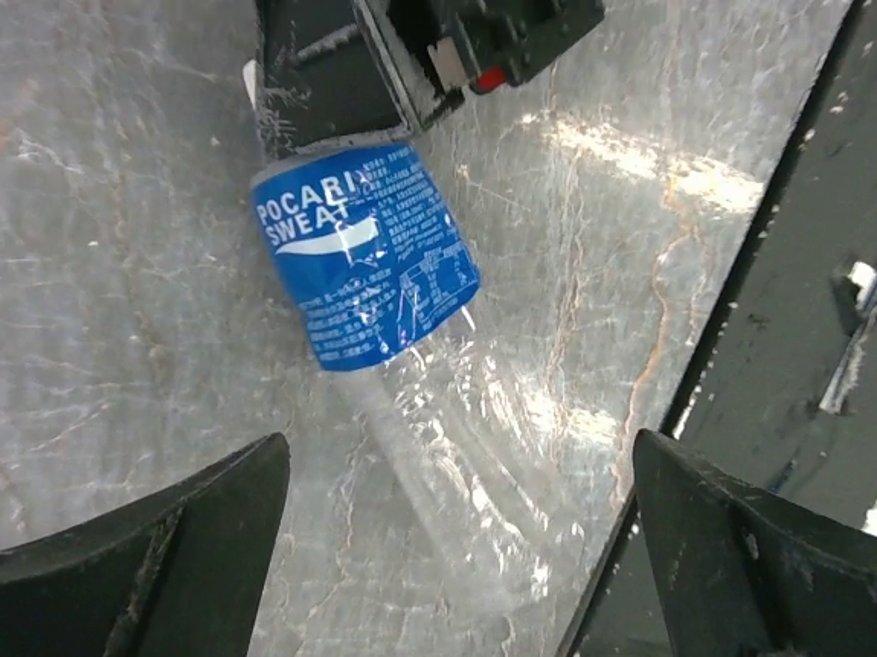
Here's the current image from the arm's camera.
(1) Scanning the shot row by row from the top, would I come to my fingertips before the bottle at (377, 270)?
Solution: No
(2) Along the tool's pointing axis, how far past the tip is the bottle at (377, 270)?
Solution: 5.4 cm
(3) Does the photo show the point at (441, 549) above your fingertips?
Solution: No
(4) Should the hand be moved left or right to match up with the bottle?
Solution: Left
